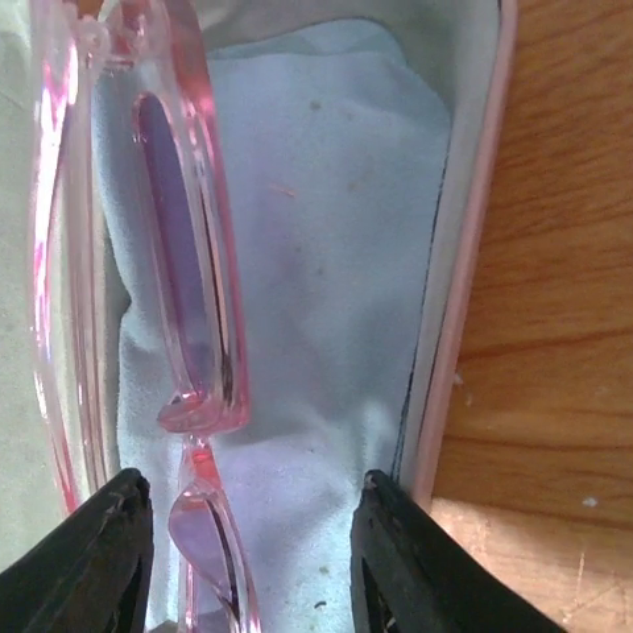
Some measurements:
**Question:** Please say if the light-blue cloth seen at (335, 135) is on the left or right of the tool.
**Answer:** That's right.

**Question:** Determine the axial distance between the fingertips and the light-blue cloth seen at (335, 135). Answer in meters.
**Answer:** About 0.03 meters.

